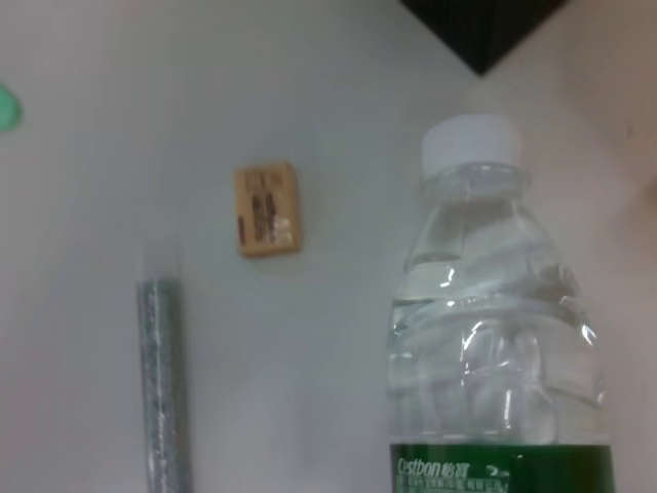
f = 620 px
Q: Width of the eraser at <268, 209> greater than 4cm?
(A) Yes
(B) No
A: (B) No
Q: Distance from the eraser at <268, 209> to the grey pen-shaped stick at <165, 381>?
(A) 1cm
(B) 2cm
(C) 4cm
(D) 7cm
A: (D) 7cm
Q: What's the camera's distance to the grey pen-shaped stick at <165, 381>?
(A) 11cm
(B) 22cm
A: (B) 22cm
